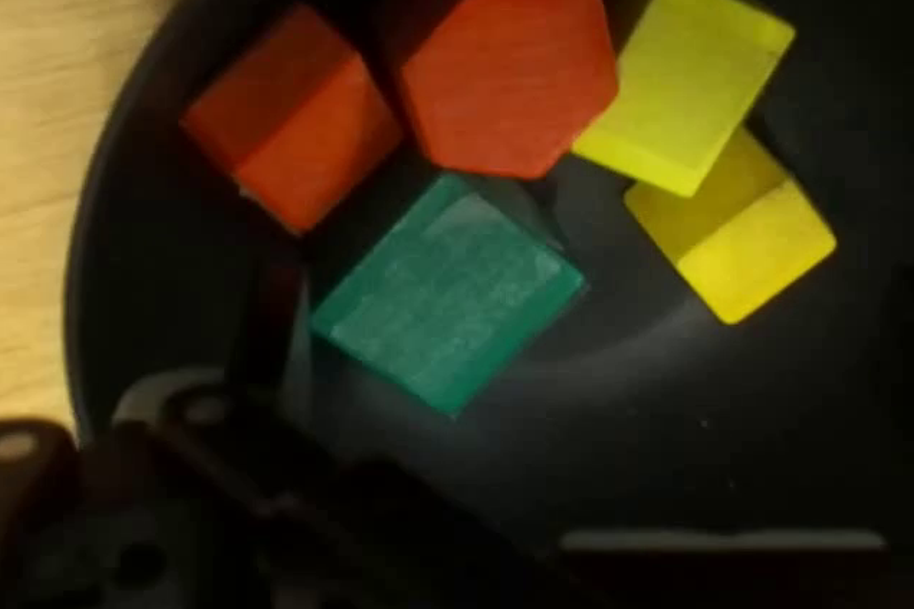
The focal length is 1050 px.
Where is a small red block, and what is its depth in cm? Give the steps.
Position in the image: (293, 119)
Opposite edges: (235, 181), (363, 57)
Span in pixels = √((363 − 235)² + (181 − 57)²) = 178 px
Actual span ≈ 2.9 cm
Distance from the camera = focal length × actual span ÷ span in pixels = 1050 × 2.9 ÷ 178 = 17.1 cm
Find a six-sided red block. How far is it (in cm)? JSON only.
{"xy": [508, 71], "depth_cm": 17.1}
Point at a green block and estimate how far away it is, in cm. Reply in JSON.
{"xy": [450, 296], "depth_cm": 19.2}
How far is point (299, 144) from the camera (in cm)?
17.2
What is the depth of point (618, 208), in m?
0.220
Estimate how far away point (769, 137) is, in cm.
21.2
